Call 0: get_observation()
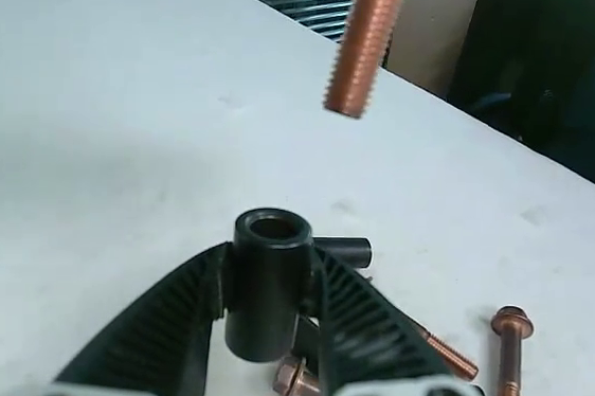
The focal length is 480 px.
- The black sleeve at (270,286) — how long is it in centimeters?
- About 3.9 cm
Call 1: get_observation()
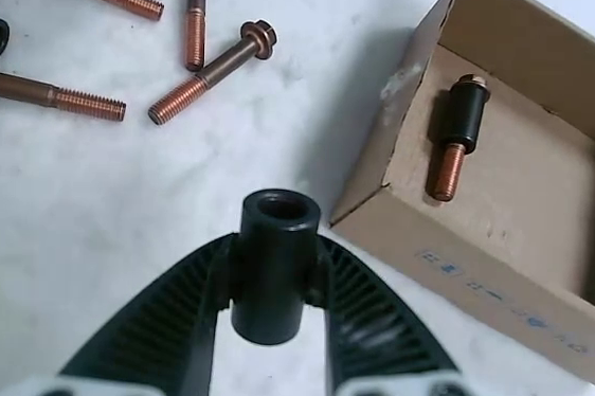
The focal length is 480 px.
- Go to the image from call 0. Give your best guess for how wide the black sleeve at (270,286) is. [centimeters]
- About 2.0 cm
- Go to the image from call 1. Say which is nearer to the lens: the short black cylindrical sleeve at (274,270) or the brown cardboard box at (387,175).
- The short black cylindrical sleeve
